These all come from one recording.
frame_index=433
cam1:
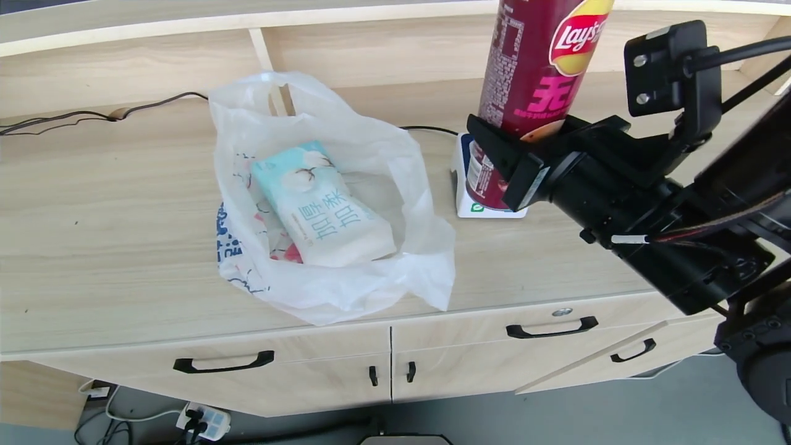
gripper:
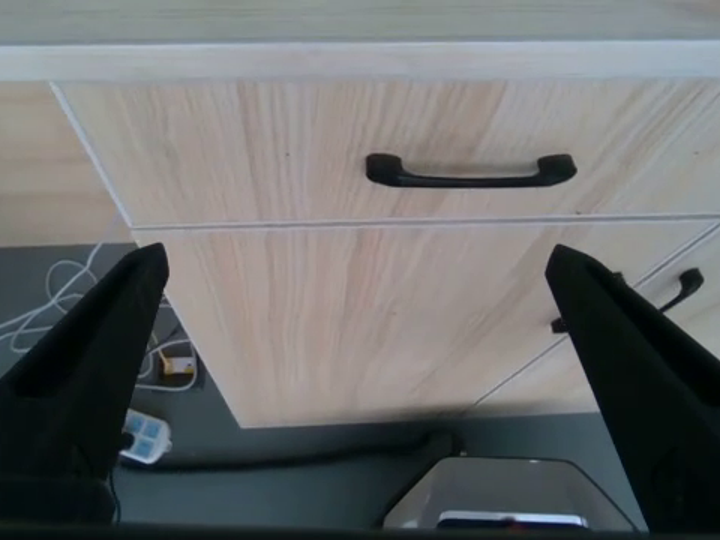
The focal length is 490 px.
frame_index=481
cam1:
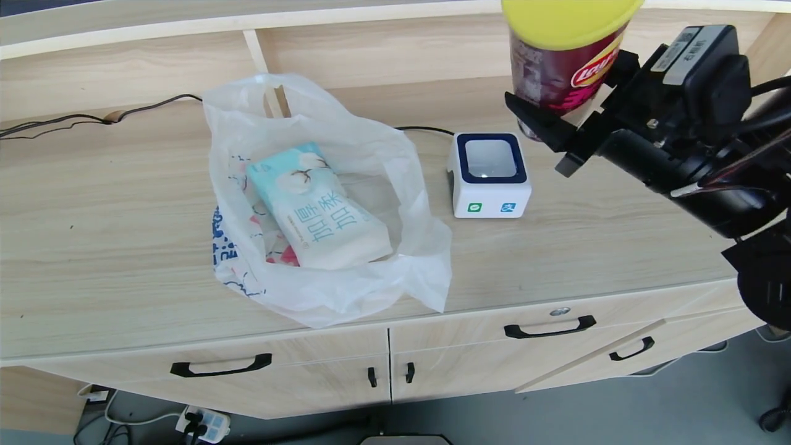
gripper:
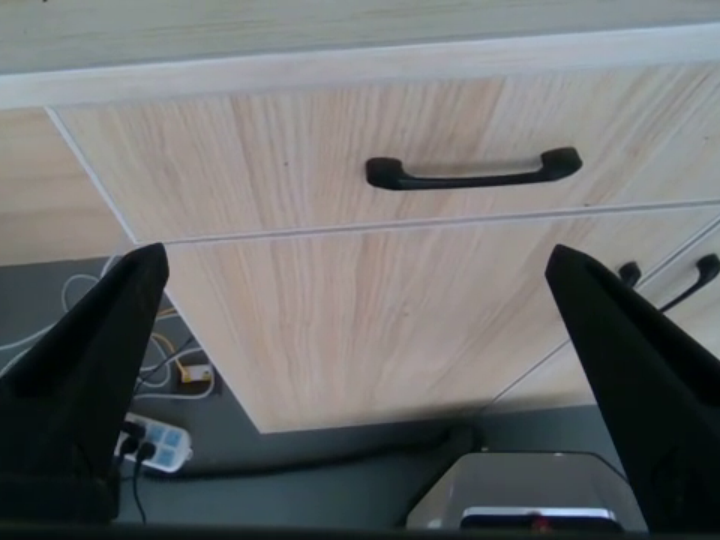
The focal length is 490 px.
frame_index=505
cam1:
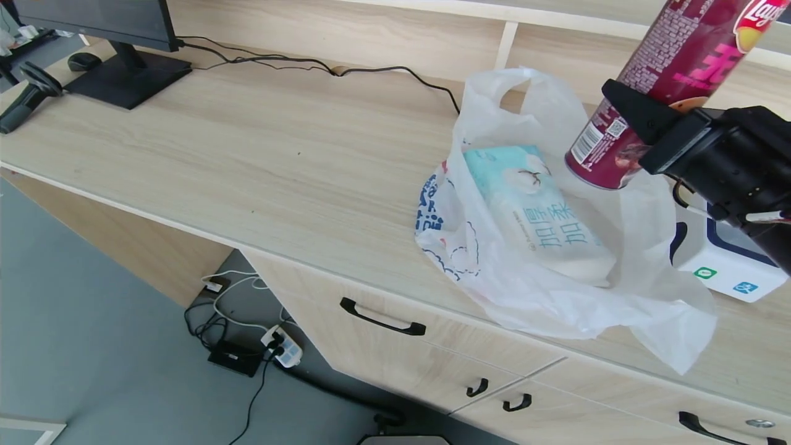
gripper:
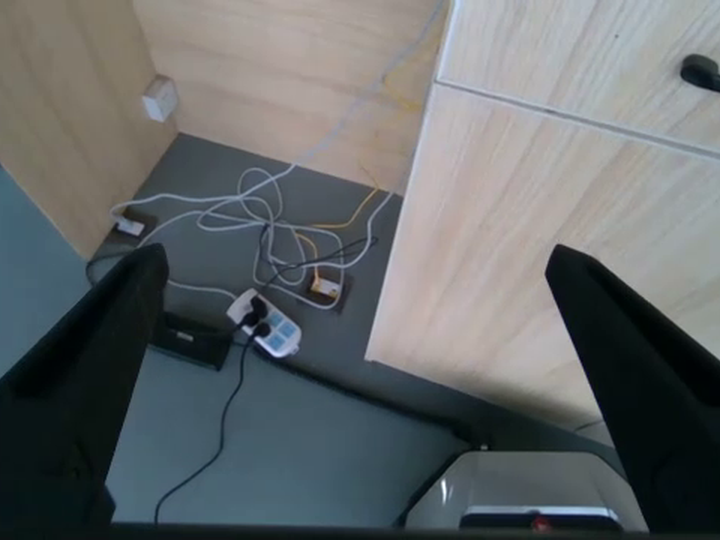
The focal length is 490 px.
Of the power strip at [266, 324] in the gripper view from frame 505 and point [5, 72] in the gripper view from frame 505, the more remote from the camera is the power strip at [266, 324] in the gripper view from frame 505.
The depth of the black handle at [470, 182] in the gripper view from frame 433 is 298 mm.
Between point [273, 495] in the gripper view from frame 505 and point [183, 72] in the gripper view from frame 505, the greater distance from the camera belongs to point [183, 72] in the gripper view from frame 505.
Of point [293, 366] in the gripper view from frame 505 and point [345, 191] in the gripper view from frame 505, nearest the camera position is point [293, 366] in the gripper view from frame 505.
